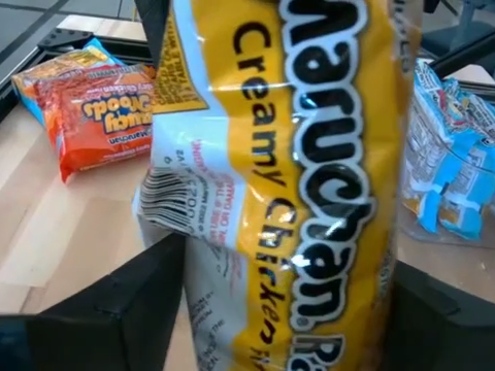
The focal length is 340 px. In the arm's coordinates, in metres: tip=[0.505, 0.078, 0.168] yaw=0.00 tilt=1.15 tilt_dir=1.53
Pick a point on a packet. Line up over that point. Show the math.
Packet: at (307, 175)
Where the gripper would land: (258, 246)
Error right in the image ≈ 0.002 m
Error up in the image ≈ -0.016 m (as if seen from straight overhead; perspective puts the point's pixel above the landing spot)
Image right, in the arm's axes = (cos(yaw), sin(yaw)) = (cos(0.00), sin(0.00)) = (1.000, 0.000)
Image up, in the arm's axes = (-sin(yaw), cos(yaw)) = (0.000, 1.000)
Move = error right × image right + error up × image up = 0.002 × (1.000, 0.000) + (-0.016) × (0.000, 1.000) = (0.002, -0.016) m
Goal = tip + move = (0.505, 0.078) + (0.002, -0.016) = (0.507, 0.062) m
Length of the move = √(0.002² + (-0.016)²) = 0.016 m
Lined up before the move (within 0.02 m)? 0.016 < 0.02, so yes
